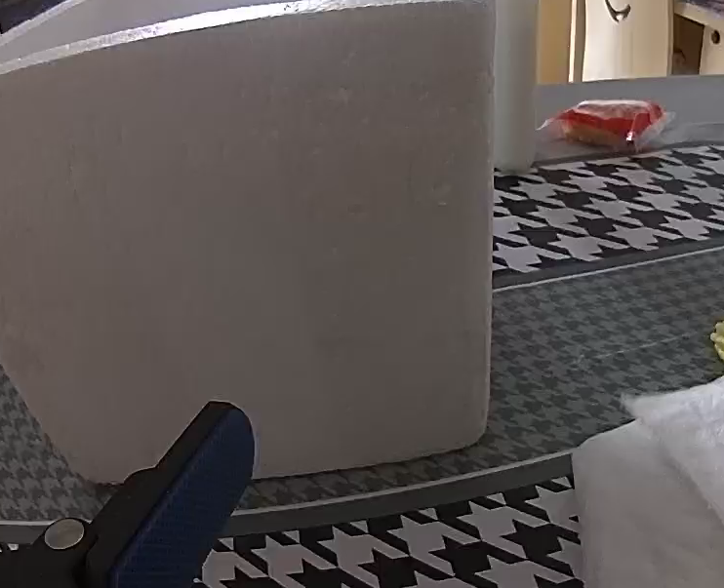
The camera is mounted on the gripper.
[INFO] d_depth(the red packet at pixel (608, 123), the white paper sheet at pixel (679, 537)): 25.2 cm
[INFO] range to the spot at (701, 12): 84.2 cm
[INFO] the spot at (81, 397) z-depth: 18.9 cm
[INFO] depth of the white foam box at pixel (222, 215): 15.1 cm
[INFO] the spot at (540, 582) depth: 17.2 cm
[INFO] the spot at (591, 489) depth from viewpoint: 17.9 cm
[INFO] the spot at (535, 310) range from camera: 27.7 cm
